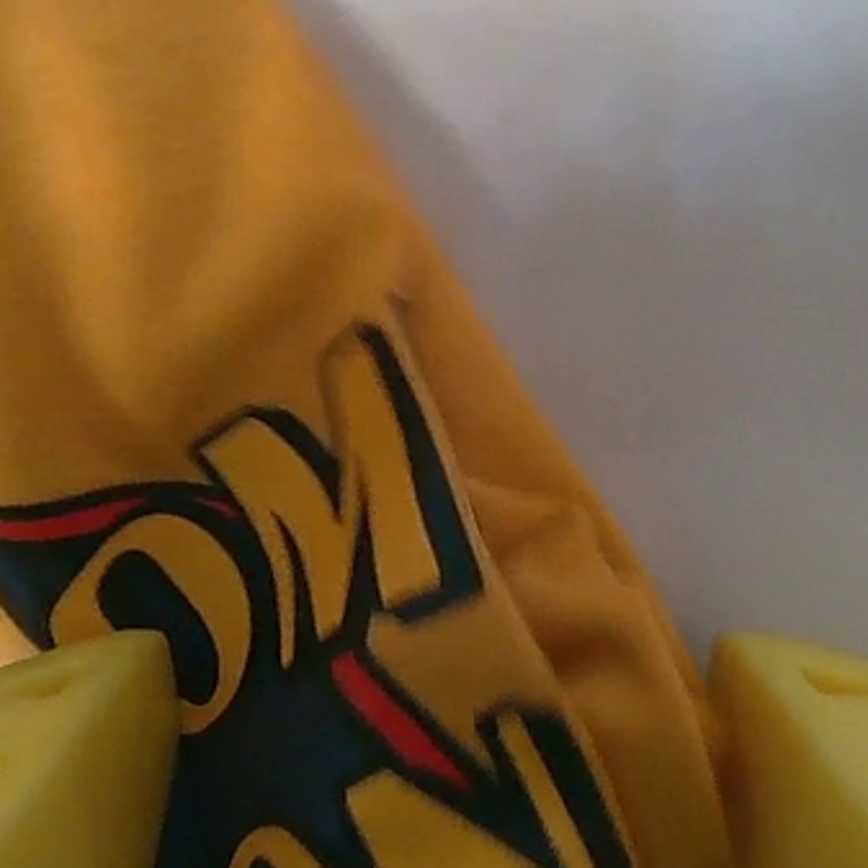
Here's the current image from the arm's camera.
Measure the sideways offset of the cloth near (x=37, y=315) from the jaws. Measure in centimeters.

Should be 3.8 cm to the left.

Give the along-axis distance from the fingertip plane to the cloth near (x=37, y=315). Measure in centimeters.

1.6 cm or so.

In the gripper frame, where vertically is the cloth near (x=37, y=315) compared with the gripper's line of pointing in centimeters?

I'd say 3.0 cm up.

